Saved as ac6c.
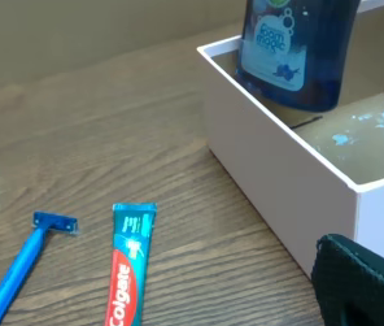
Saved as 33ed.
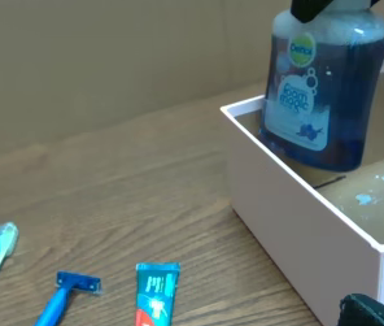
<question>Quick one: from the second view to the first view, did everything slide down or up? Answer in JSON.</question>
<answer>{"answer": "up"}</answer>
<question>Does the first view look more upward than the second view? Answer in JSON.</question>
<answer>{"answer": "no"}</answer>
